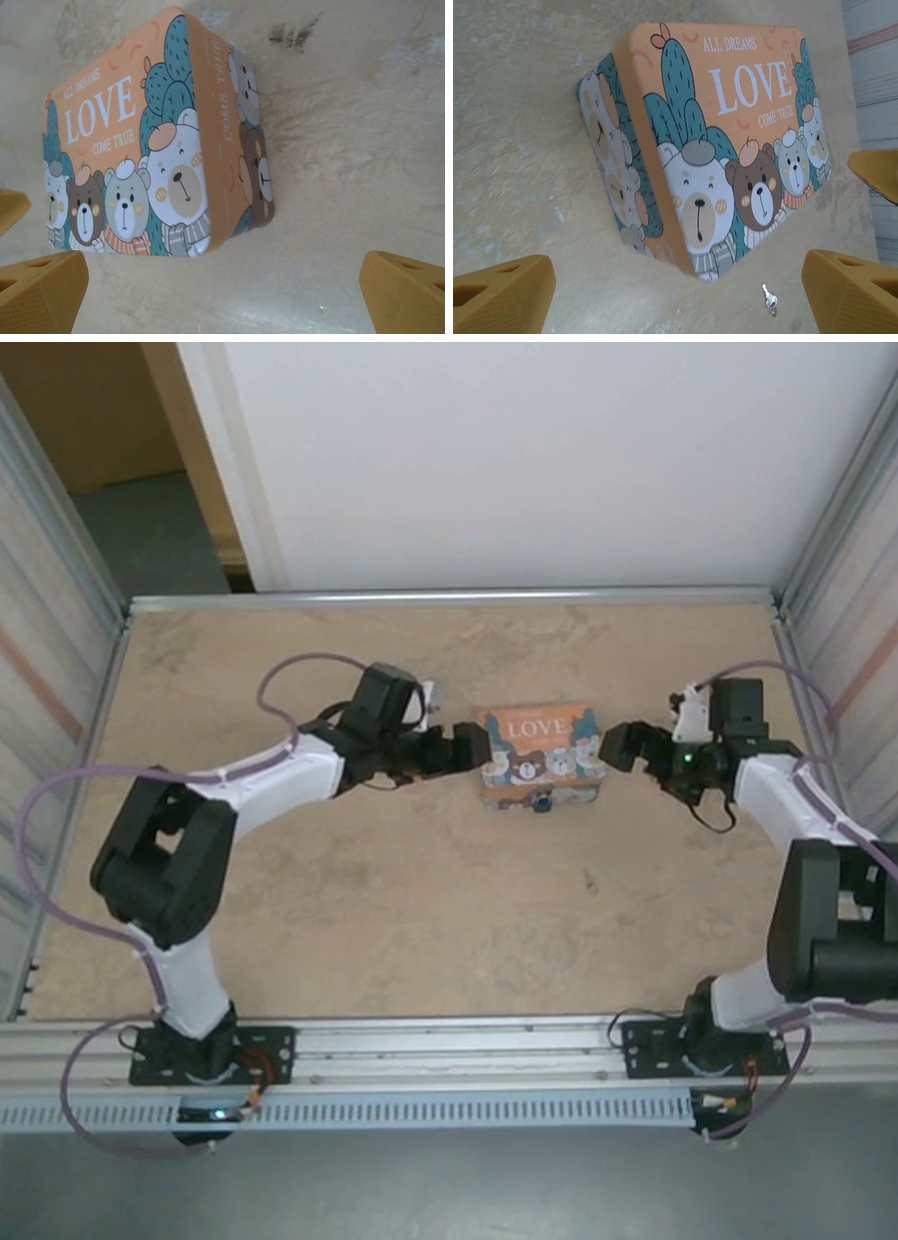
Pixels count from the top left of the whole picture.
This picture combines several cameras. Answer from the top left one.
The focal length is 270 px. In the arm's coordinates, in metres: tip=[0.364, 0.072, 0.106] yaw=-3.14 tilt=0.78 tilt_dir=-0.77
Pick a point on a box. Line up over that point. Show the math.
Box: at (139, 132)
Where the gripper would land: (311, 229)
Error right in the picture: about -0.070 m
Error up in the picture: about 0.058 m
Picture right, in the arm's axes = (cos(yaw), sin(yaw)) = (cos(-3.14), sin(-3.14)) = (-1.000, -0.002)
Picture up, in the arm's axes = (-sin(yaw), cos(yaw)) = (0.002, -1.000)
Move = error right * picture right + error up * picture up = -0.070 * (-1.000, -0.002) + 0.058 * (0.002, -1.000) = (0.070, -0.058) m
Goal = tip + move = (0.364, 0.072) + (0.070, -0.058) = (0.434, 0.014) m
Length of the move = sqrt(0.070^2 + (-0.058)^2) = 0.091 m
Lined up before moving (within 0.02 m)? 0.091 >= 0.02, so no
